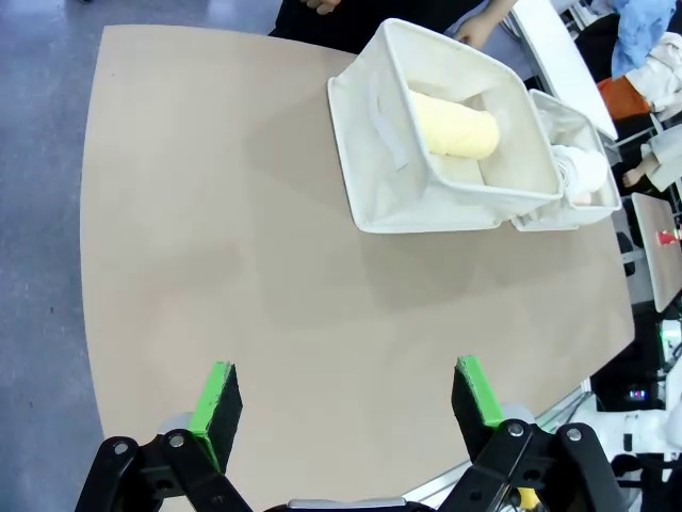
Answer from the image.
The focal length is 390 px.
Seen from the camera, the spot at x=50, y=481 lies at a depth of 0.729 m.
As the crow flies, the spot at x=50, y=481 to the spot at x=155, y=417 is 0.917 m.
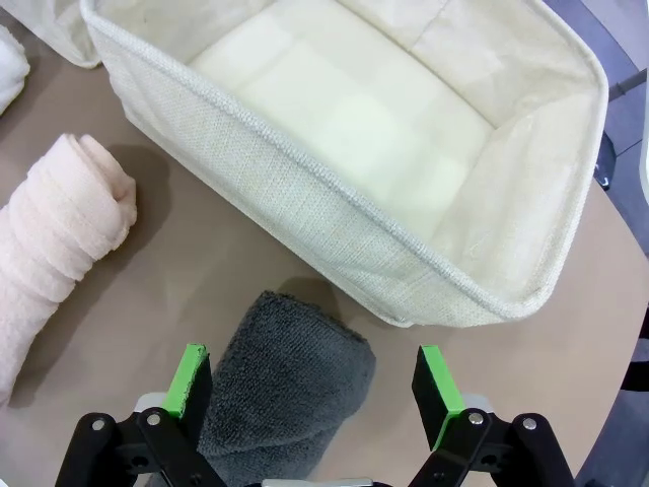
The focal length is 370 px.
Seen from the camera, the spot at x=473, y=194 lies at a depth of 0.256 m.
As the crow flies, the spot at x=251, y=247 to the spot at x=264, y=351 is 0.089 m.
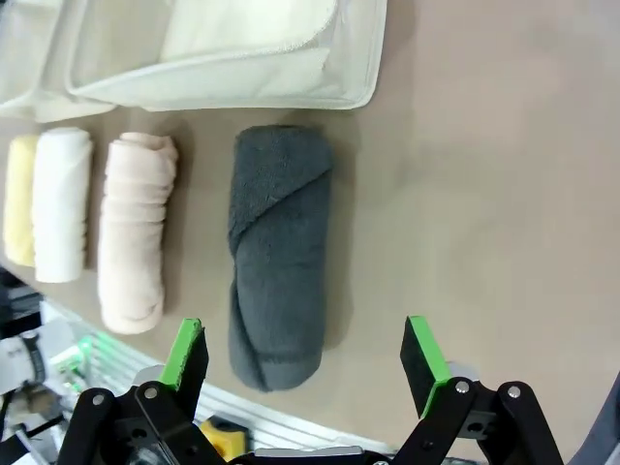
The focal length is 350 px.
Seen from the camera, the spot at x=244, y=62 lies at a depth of 0.199 m.
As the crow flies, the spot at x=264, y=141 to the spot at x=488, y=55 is 0.204 m.
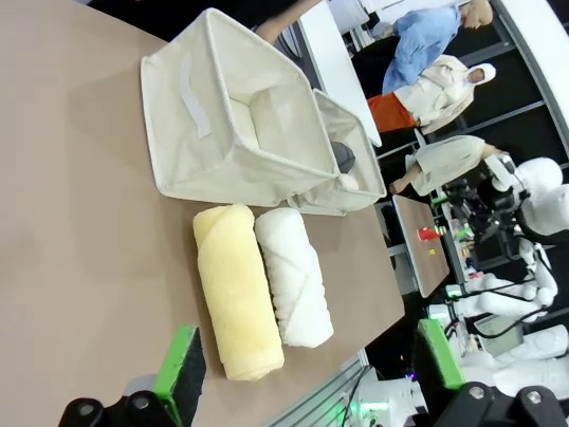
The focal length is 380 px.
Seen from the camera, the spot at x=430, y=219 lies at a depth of 2.719 m.
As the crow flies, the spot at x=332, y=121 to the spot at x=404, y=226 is 1.316 m.
